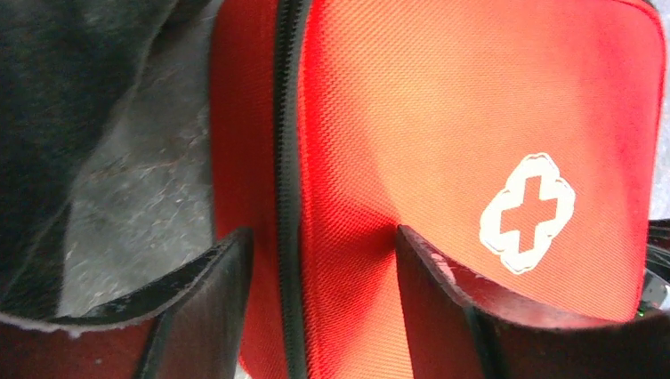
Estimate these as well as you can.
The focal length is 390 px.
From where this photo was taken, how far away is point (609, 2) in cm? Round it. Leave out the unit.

19

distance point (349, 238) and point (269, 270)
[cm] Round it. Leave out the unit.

3

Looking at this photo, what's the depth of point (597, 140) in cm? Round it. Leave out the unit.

20

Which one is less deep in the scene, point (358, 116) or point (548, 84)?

point (358, 116)

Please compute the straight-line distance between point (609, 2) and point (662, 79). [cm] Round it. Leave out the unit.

8

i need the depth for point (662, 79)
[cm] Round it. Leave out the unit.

23

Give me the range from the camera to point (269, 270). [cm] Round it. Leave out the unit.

14

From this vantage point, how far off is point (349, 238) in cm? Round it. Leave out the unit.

14

